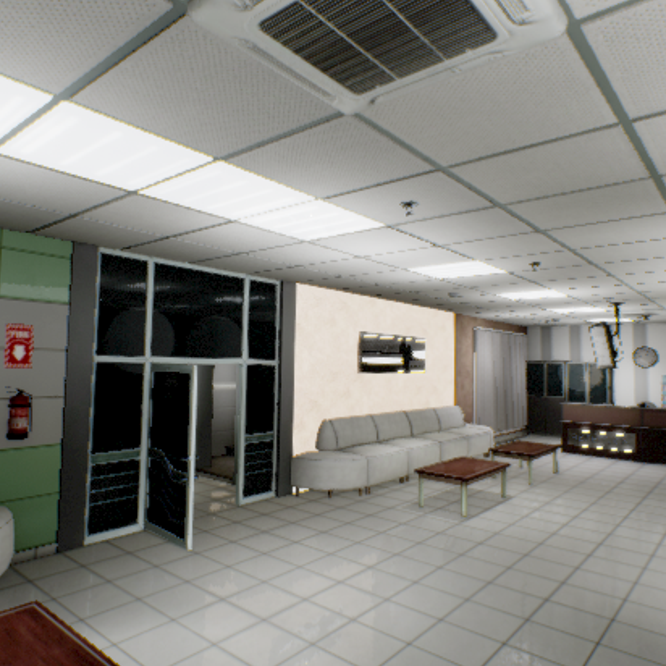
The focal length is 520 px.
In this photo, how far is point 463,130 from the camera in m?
2.82

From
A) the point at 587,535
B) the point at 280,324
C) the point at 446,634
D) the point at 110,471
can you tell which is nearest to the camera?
the point at 446,634

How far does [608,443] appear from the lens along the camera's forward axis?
40.3ft

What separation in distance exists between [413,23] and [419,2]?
4.2 inches

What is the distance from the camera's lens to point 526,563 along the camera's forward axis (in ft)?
18.4

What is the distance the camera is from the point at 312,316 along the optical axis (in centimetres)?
857

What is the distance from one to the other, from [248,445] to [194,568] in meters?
2.54

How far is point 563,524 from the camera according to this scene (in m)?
7.07

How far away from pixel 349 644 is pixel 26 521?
342 centimetres

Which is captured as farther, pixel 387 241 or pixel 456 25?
pixel 387 241

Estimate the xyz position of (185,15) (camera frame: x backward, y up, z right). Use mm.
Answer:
(-1835, 1168, -549)

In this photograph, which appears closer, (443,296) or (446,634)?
(446,634)

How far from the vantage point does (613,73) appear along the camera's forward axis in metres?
2.30

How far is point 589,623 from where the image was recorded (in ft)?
14.4

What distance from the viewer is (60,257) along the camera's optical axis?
5299 mm

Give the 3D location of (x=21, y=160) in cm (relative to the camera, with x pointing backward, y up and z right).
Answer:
(-317, 112, -203)

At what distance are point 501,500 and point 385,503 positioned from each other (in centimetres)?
186

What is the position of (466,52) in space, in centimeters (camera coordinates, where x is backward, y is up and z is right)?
(-202, 108, 50)

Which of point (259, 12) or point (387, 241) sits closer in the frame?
point (259, 12)

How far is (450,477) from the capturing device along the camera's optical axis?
7.29 metres

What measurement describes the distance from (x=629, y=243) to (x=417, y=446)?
5.13 metres

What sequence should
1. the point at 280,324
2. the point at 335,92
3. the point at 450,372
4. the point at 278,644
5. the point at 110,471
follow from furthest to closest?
the point at 450,372 > the point at 280,324 > the point at 110,471 > the point at 278,644 > the point at 335,92

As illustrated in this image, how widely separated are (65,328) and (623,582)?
6.13 m
